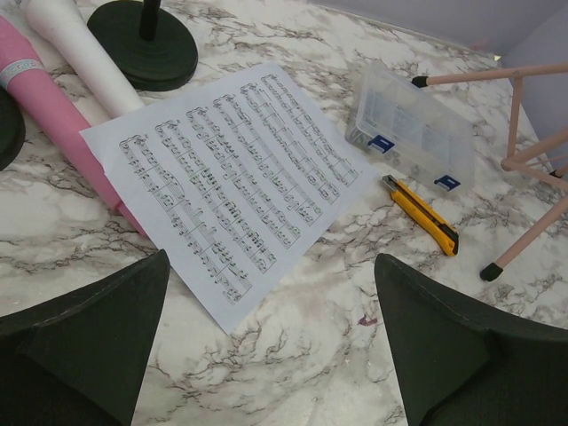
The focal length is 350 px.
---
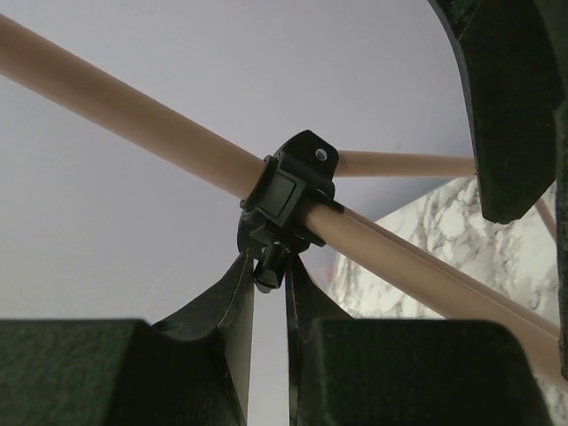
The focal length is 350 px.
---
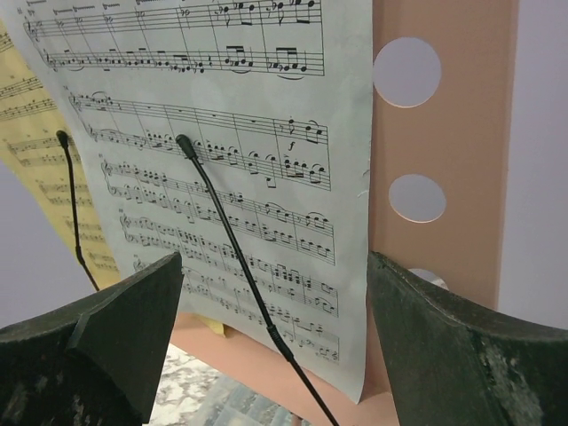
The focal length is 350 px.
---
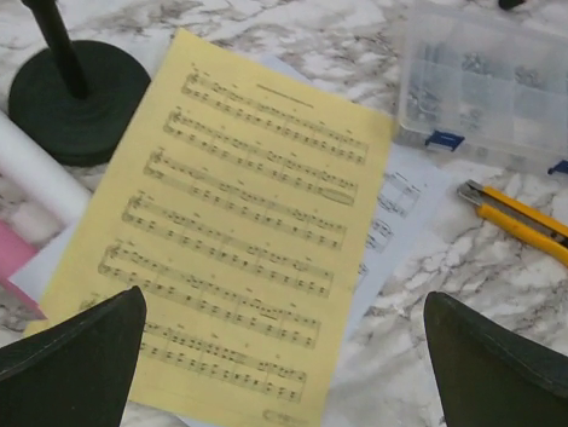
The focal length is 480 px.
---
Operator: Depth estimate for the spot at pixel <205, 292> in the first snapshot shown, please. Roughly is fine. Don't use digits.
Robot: Thirty-two centimetres.
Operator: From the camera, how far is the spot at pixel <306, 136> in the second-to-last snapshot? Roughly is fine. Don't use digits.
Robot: Fourteen centimetres.
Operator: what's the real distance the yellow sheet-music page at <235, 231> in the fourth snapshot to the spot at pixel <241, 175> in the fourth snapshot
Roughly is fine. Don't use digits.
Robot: Five centimetres.
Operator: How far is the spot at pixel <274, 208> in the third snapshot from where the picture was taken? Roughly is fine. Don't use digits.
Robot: Seventeen centimetres.
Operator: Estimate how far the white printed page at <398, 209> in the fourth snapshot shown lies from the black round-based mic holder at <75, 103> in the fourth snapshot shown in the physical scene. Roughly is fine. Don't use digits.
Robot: Twenty-eight centimetres.
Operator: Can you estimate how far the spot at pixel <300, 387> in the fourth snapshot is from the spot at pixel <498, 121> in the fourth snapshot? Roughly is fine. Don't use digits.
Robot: Twenty-eight centimetres.
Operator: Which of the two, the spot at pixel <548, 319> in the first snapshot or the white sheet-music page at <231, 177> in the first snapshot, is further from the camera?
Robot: The spot at pixel <548, 319> in the first snapshot.
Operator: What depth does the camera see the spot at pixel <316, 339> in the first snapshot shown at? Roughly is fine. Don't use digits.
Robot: Thirty-five centimetres.
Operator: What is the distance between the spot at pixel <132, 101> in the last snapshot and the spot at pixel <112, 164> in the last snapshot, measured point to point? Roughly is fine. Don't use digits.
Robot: Seven centimetres.
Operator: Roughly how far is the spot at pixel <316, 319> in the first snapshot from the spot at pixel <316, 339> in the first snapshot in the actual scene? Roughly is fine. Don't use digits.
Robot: Two centimetres.
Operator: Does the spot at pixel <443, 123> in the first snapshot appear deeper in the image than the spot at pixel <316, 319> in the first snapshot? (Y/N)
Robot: Y.
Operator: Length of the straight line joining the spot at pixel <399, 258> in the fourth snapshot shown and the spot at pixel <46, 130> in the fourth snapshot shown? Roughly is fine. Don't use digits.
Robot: Thirty centimetres.
